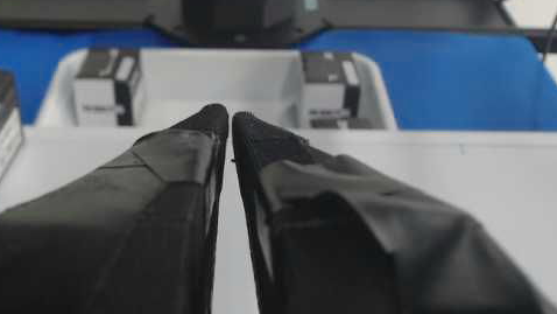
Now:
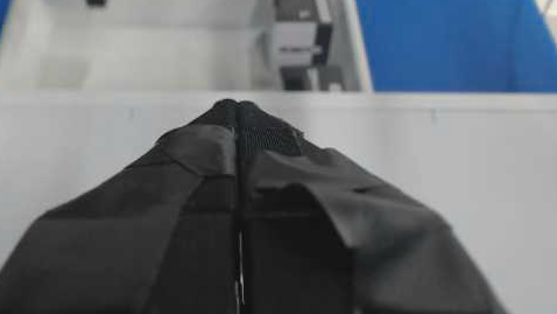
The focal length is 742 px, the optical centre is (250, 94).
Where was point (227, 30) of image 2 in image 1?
[259, 102]
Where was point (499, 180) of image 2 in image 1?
[530, 202]
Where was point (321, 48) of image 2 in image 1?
[349, 110]
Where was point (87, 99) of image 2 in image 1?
[127, 136]
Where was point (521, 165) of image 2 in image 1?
[551, 190]
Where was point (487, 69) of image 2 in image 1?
hidden
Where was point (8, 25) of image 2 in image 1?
[53, 87]
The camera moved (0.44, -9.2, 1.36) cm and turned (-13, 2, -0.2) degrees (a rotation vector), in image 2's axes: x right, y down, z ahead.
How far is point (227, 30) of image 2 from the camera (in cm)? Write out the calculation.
Match in image 1: (259, 102)
Lens distortion: small
Without the rotation = (259, 102) rotated by (13, -2, 0.2) degrees = (233, -69)
Parallax in y = -69 - 30 = -99 px
Pixels from centre = -69 - 94 = -163 px
Depth = (focal length * move down - pixels from centre * move ahead) / parallax = (742 * (-9.2) - (-163) * 1.36) / (-99) = (-6826.4 - (-221.68)) / (-99) = -6604.72 / (-99) = 66.7 cm
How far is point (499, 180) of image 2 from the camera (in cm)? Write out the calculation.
Match in image 1: (530, 202)
Lens distortion: small
Without the rotation = (530, 202) rotated by (13, -2, 0.2) degrees = (499, 33)
Parallax in y = 33 - 180 = -147 px
Pixels from centre = 33 - 94 = -61 px
Depth = (focal length * move down - pixels from centre * move ahead) / parallax = (742 * (-9.2) - (-61) * 1.36) / (-147) = (-6826.4 - (-82.96)) / (-147) = -6743.44 / (-147) = 45.9 cm
